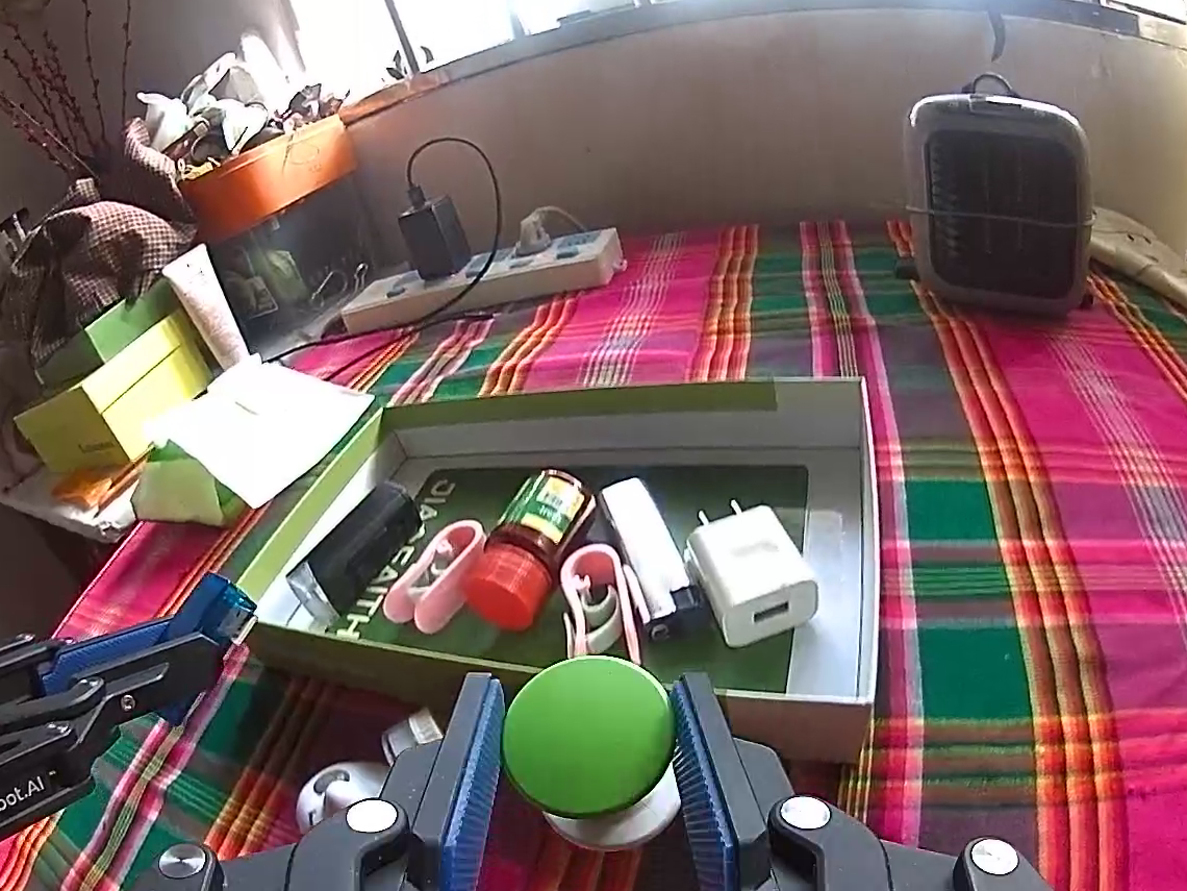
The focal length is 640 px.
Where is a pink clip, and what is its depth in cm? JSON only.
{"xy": [424, 597], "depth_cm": 23.6}
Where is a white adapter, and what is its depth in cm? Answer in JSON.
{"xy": [753, 573], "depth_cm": 19.9}
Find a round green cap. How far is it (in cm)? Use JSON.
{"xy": [591, 724], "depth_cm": 11.4}
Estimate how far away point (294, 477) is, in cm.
35.9
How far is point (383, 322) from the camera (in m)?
0.543
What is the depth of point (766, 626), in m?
0.201
